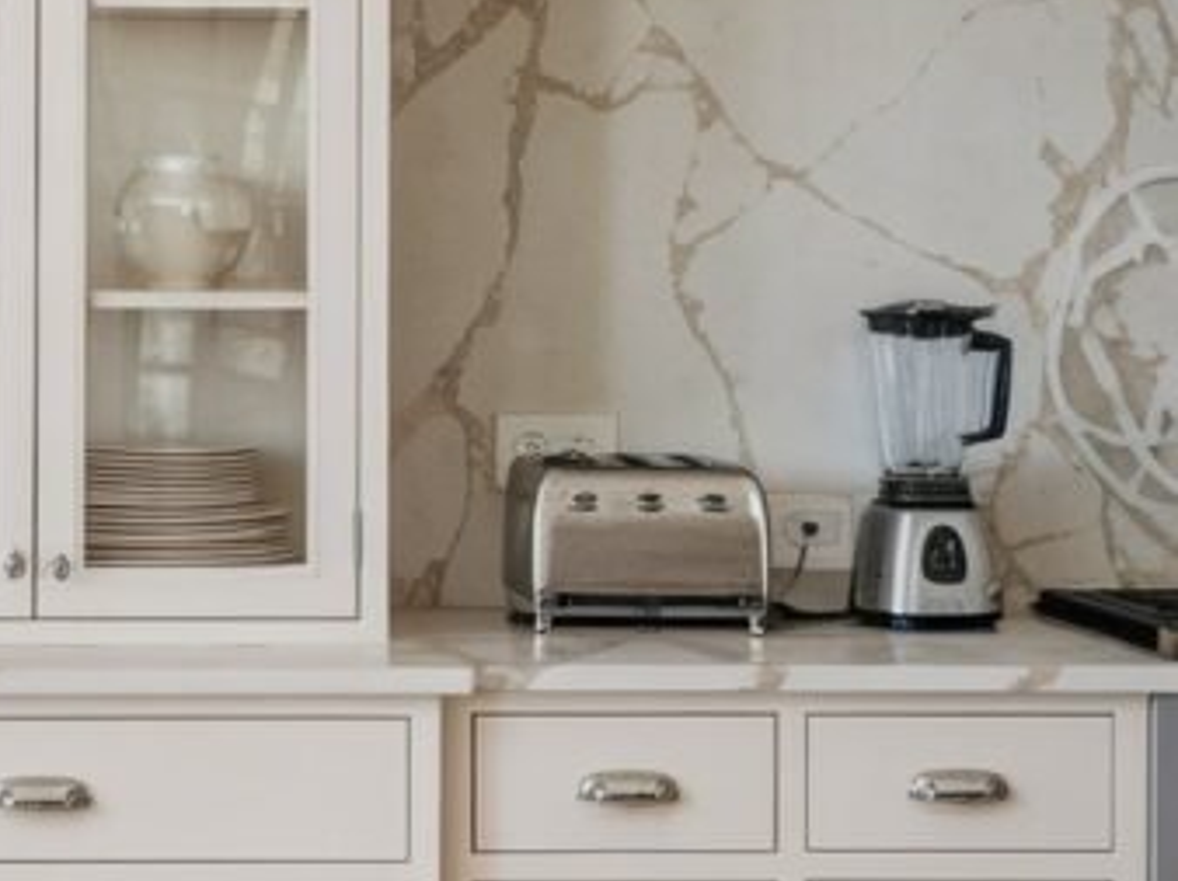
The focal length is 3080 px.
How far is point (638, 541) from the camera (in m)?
3.449
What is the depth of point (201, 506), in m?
3.316
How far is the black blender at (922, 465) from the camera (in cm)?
358.0
